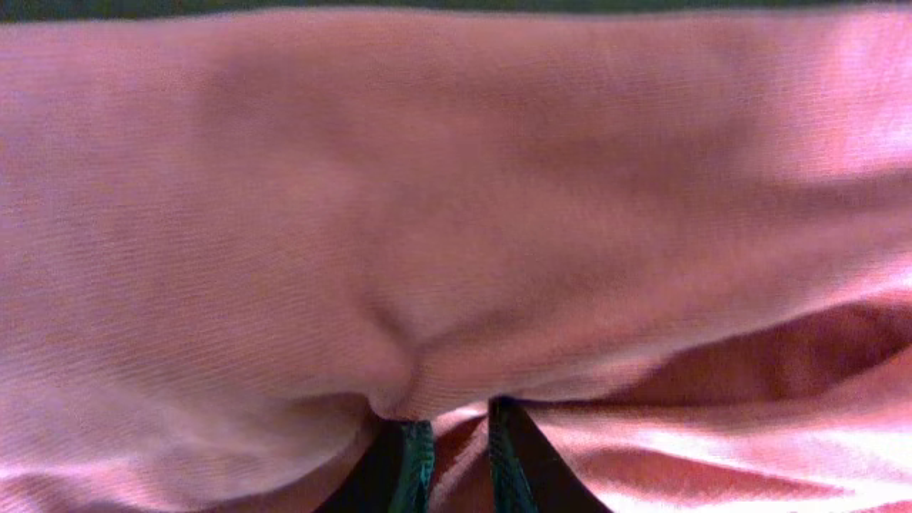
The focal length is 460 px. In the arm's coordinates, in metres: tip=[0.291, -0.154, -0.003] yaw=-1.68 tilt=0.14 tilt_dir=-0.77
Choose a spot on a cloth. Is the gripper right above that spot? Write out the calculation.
Cloth: pixel (365, 215)
Going straight down, the gripper lands at: (453, 410)
Gap right in the picture ≈ -0.016 m
Gap up in the picture ≈ 0.043 m
Picture right, in the arm's axes = (cos(yaw), sin(yaw)) = (cos(-1.68), sin(-1.68)) = (-0.109, -0.994)
Picture up, in the arm's axes = (-sin(yaw), cos(yaw)) = (0.994, -0.109)
Move = gap right × picture right + gap up × picture up = -0.016 × (-0.109, -0.994) + 0.043 × (0.994, -0.109) = (0.044, 0.011) m
Target = tip + move = (0.291, -0.154) + (0.044, 0.011) = (0.335, -0.143) m
Distance to move = √(0.044² + 0.011²) = 0.045 m
Lined up (within 0.02 m)? 0.045 ≥ 0.02, so no
